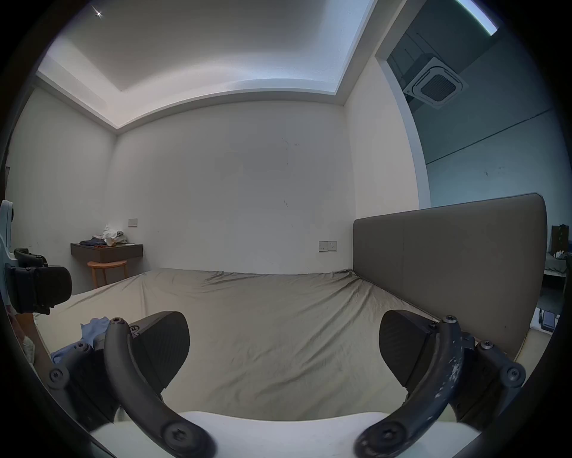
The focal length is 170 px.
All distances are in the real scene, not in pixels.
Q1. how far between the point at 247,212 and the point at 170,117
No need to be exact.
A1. About 168 cm apart.

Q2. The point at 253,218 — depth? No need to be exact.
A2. About 153 cm.

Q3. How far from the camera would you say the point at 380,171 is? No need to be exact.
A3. Estimated at 108 cm.

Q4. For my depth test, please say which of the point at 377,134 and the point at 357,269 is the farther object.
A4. I think the point at 357,269.

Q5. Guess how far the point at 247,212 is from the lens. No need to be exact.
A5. It's 152 cm away.

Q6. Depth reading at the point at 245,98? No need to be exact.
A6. Approximately 150 cm.

